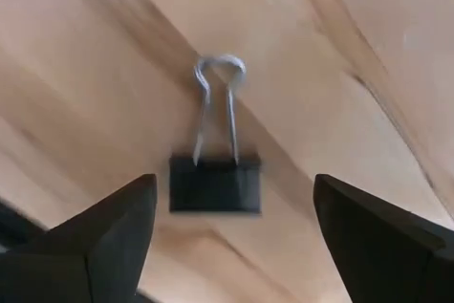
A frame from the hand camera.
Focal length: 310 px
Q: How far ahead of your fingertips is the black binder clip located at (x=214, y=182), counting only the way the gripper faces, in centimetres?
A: 0.9 cm.
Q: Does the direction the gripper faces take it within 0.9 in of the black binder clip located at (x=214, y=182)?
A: Yes.
